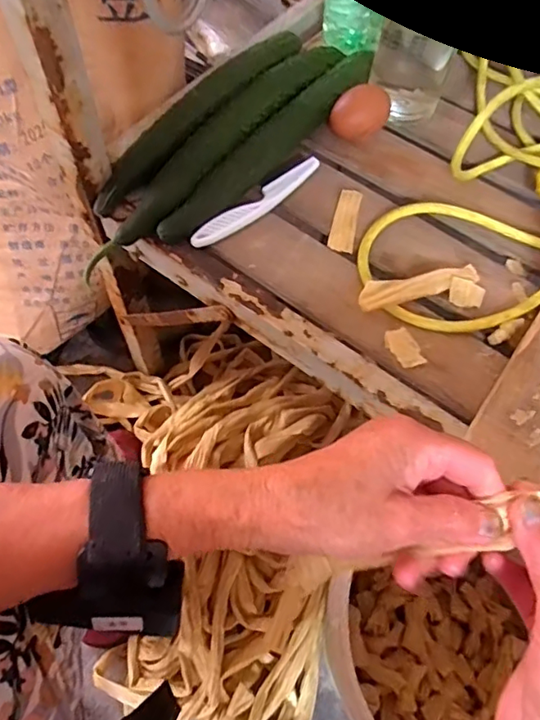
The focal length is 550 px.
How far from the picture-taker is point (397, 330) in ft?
1.334

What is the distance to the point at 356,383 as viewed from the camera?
15.47 inches

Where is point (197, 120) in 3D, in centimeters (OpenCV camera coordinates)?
(-6.1, -20.0, 45.8)

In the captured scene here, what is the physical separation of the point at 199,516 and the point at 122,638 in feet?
1.521

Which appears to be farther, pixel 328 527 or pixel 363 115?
pixel 363 115

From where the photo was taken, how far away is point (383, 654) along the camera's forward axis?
551 mm

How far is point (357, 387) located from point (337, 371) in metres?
0.019

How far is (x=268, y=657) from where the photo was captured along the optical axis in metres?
0.614

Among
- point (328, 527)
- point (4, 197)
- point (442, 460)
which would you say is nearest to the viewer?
point (328, 527)

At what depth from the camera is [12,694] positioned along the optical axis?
0.874ft

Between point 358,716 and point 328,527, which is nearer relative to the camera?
point 328,527

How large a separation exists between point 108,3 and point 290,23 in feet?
0.626

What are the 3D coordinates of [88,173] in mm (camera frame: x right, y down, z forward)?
(-142, -147, 429)

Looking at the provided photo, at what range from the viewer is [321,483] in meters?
0.228

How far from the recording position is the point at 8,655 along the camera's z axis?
0.269 m

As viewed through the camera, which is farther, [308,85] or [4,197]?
[4,197]

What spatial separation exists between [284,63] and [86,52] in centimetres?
17.7

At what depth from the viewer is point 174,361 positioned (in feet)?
2.570

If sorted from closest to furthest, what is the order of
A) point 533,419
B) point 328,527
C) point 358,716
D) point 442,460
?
1. point 328,527
2. point 442,460
3. point 533,419
4. point 358,716

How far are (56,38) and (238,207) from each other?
16.8 centimetres

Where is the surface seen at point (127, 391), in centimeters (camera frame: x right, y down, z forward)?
(-19.1, 4.2, 73.3)

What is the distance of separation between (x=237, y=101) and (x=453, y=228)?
214mm

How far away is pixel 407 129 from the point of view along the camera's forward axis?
0.514 meters
